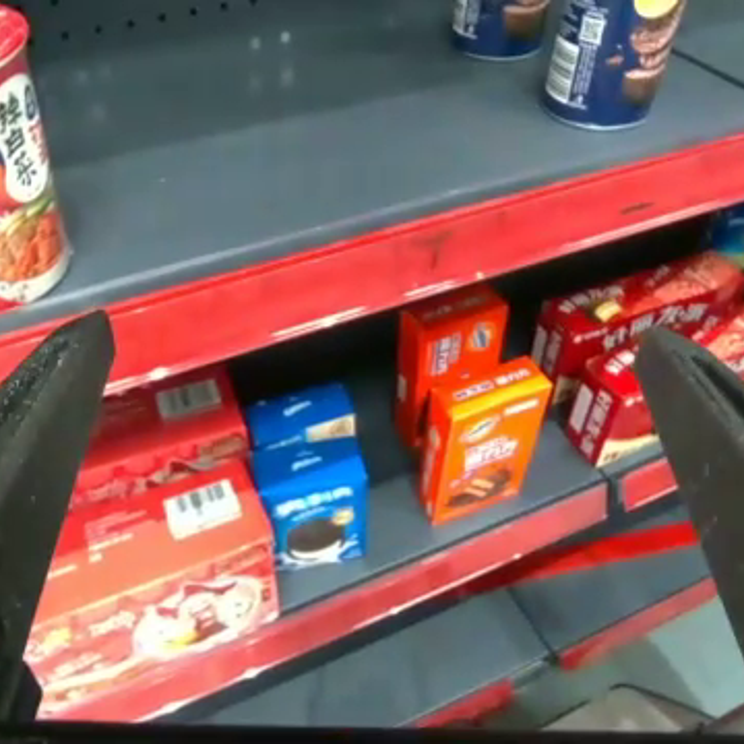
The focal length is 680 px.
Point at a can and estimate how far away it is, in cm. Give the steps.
Position in the image: (616, 32)
Edge pixels: (555, 44), (663, 71)
Size in the image = √((663 − 555)² + (71 − 44)²) = 111 px
True size ≈ 6.0 cm
Distance = focal length × true size / size in the image = 680 × 6.0 / 111 = 36.8 cm
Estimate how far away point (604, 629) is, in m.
0.971
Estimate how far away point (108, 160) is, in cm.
40.0
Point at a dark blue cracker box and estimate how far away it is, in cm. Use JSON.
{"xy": [308, 476], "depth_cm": 59.7}
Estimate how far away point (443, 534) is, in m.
0.708
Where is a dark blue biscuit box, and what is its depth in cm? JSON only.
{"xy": [304, 416], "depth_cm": 61.8}
